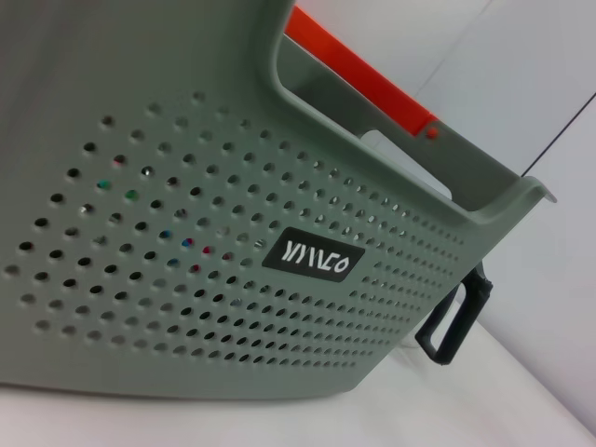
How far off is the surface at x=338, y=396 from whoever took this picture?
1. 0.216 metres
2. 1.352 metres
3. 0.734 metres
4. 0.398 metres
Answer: 4
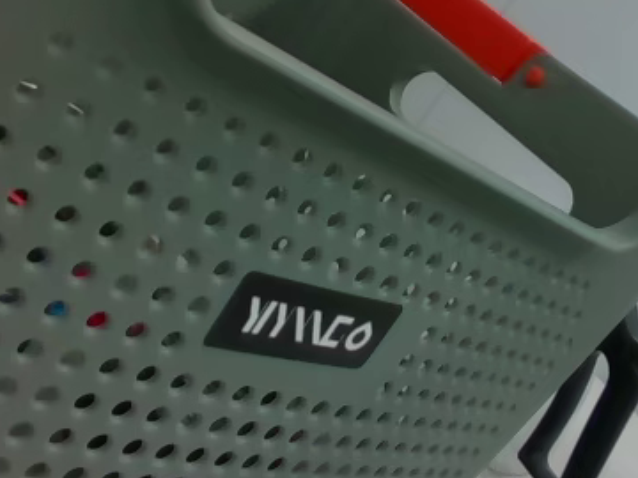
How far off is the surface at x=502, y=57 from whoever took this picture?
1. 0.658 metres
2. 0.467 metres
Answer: 2
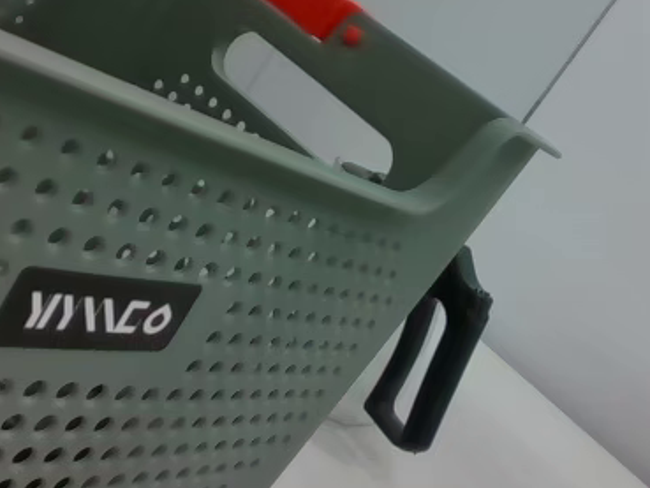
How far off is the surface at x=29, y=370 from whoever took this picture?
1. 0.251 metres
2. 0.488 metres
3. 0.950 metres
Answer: 1
